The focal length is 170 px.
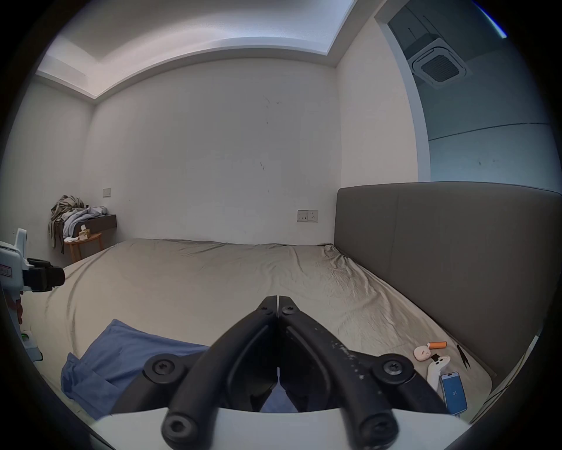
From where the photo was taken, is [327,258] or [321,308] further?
[327,258]

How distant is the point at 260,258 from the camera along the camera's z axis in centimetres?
106.1

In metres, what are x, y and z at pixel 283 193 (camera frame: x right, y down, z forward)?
(0.020, -0.262, 1.330)

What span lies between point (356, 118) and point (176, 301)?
1.558 meters

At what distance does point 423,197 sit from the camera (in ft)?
1.544

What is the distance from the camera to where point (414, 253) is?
1.688ft

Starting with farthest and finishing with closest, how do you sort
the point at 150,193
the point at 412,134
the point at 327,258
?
the point at 150,193 → the point at 327,258 → the point at 412,134

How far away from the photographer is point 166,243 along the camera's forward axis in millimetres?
1203

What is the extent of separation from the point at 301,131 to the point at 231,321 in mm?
1405

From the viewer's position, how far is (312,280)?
2.576 feet

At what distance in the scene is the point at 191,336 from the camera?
37.3cm

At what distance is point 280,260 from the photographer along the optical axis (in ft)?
3.407

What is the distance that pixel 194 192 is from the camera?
125.8cm

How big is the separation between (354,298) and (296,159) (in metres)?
1.100

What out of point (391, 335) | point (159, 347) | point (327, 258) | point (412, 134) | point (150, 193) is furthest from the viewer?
point (150, 193)

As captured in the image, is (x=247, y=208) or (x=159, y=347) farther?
(x=247, y=208)

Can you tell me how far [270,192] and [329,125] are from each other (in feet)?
2.650

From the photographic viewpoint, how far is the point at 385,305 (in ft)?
1.765

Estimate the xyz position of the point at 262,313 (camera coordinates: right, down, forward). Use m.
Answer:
(-0.011, 0.049, 0.085)

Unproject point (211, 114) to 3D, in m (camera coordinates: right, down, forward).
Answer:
(-0.606, -0.970, 1.156)

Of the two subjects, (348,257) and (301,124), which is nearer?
(348,257)

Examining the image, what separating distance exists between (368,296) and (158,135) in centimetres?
197.6

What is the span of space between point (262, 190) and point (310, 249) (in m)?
0.607
